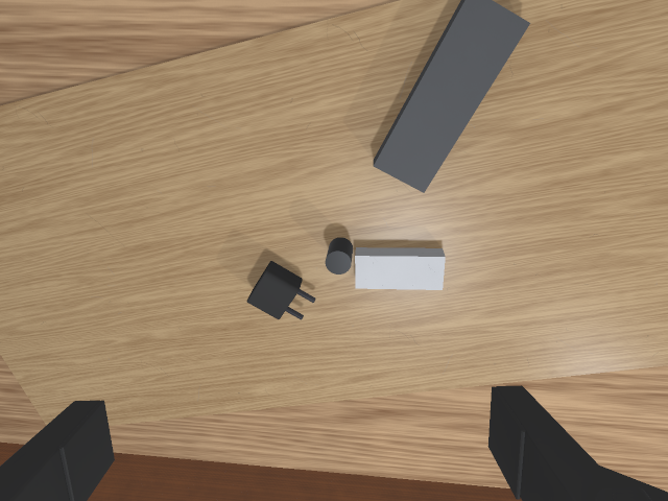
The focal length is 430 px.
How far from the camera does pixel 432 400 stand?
0.385 meters

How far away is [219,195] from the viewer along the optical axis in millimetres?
320

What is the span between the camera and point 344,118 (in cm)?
28.9

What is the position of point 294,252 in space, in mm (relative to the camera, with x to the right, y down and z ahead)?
(-30, 1, 334)

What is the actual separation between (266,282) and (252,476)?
542mm

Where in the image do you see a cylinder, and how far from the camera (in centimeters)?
[339,256], 30.4 centimeters

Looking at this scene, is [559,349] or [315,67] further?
[559,349]

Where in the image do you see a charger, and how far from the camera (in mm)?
[278, 291], 323 mm

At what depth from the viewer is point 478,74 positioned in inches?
9.97

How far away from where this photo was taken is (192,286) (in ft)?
1.165

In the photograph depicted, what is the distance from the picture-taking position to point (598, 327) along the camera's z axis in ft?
1.106

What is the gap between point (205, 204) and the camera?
32.4 cm

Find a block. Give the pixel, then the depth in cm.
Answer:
[449, 90], 25.8 cm

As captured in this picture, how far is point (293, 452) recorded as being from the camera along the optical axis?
428mm

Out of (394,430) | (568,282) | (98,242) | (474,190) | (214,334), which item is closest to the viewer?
(474,190)

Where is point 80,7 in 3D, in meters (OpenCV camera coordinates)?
(-0.162, -0.155, 0.278)

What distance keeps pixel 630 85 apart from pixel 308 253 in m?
0.236

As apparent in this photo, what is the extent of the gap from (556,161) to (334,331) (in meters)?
0.207

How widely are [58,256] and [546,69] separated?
0.383m

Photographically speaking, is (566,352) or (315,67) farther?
(566,352)
